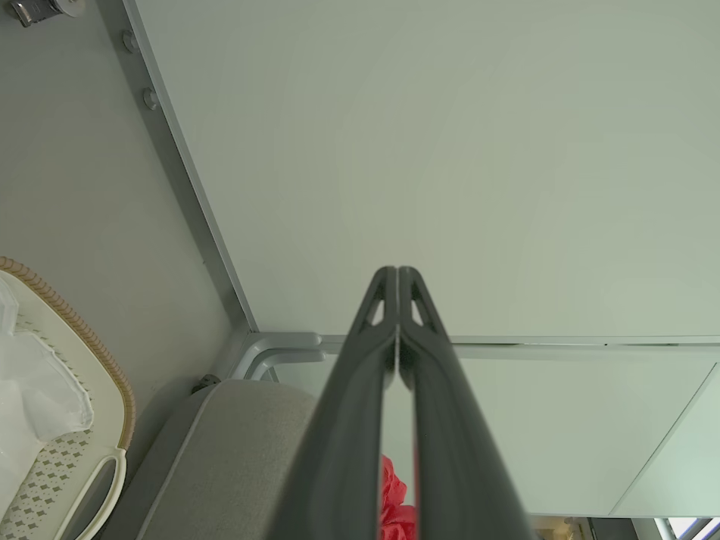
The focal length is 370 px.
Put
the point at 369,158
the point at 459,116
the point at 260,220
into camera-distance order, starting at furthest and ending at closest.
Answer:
the point at 260,220 > the point at 369,158 > the point at 459,116

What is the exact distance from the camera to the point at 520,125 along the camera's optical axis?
1.731 ft

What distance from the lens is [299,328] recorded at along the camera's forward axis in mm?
883

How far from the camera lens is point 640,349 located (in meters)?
0.741

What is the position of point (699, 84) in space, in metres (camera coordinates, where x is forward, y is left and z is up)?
(0.448, -0.462, 0.253)

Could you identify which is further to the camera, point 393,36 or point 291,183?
point 291,183

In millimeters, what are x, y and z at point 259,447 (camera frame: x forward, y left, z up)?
(572, 150, -267)

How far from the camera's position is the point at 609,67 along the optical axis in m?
0.460

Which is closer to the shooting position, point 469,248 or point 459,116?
point 459,116

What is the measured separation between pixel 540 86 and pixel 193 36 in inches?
19.77

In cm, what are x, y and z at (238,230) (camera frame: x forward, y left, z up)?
(73.4, 23.4, 7.8)

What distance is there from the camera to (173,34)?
53.2 centimetres

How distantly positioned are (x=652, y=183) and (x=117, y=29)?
85.7 centimetres

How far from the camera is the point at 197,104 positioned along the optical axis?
0.591 metres

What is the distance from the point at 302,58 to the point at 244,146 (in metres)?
0.176

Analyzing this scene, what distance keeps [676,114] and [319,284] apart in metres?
0.666

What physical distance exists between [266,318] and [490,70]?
0.680 metres

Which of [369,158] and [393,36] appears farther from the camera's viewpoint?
[369,158]

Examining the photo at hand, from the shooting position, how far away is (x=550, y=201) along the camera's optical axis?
589 mm

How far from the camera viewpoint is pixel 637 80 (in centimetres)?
46.2

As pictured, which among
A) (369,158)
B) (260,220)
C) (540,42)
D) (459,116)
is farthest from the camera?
(260,220)

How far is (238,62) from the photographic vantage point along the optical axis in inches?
21.41

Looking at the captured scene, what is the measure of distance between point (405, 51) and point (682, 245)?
566mm
